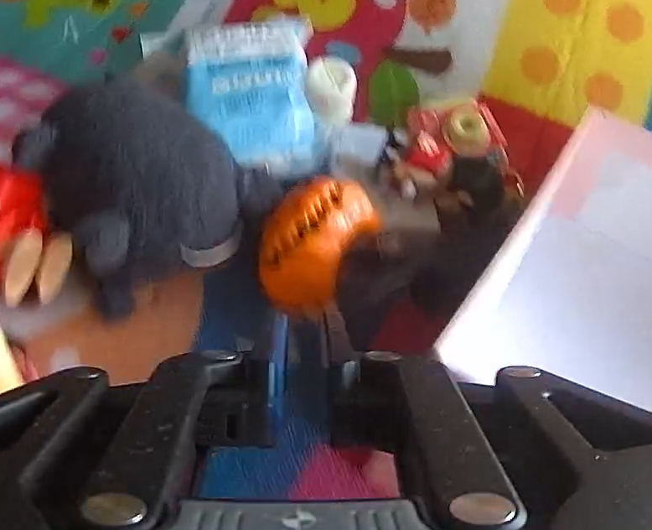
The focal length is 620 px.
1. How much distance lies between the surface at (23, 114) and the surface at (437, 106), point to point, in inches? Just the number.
9
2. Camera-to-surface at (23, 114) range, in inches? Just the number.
13
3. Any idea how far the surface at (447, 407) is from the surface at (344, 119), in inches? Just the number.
10
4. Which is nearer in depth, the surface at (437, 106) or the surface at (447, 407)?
surface at (447, 407)
